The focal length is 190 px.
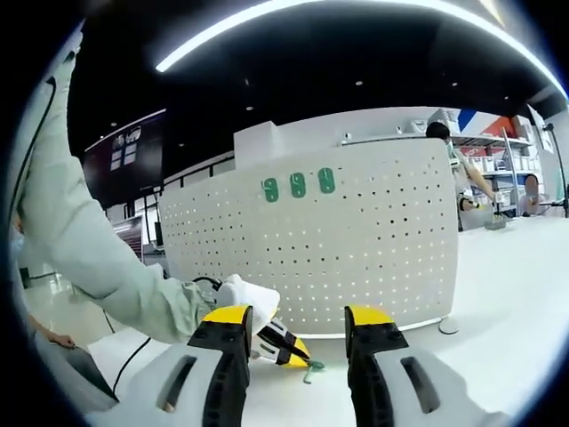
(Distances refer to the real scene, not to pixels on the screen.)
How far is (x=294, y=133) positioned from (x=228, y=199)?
111.75 inches

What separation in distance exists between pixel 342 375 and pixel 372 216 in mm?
274

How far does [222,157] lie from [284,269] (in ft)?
12.96

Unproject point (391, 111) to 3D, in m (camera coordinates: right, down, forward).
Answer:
(1.560, -1.715, 2.364)

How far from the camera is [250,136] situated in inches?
113.27

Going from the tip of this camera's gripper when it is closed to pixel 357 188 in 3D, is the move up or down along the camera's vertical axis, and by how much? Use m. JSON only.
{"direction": "up", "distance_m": 0.107}

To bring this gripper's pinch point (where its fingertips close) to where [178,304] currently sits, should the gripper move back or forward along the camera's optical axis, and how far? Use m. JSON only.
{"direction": "forward", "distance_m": 0.070}

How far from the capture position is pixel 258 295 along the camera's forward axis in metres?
0.22

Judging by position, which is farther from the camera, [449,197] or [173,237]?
[173,237]

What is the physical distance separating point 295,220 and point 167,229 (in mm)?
373

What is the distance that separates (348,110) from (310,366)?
320.9 centimetres

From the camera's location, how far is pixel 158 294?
18.1 centimetres

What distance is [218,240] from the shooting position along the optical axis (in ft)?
1.27

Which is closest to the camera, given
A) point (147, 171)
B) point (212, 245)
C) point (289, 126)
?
point (212, 245)

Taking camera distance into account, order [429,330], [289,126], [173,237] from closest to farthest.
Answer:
[429,330] < [173,237] < [289,126]

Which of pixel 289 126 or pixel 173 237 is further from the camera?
pixel 289 126

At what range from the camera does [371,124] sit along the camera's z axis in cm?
248.7

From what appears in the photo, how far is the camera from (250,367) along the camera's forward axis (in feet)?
0.85

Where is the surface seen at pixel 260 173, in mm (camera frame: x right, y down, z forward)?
(-65, -86, 349)

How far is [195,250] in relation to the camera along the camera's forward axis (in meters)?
0.41

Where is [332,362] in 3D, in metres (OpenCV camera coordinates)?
(0.067, 0.252, 0.256)

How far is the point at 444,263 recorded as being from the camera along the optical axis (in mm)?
265

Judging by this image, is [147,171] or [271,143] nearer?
[147,171]

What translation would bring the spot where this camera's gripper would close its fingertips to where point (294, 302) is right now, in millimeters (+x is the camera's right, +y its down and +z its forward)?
(-10, 112, 221)

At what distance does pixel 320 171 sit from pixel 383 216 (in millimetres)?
134

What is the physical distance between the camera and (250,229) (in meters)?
0.36

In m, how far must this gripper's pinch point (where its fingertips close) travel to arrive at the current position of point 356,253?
0.21
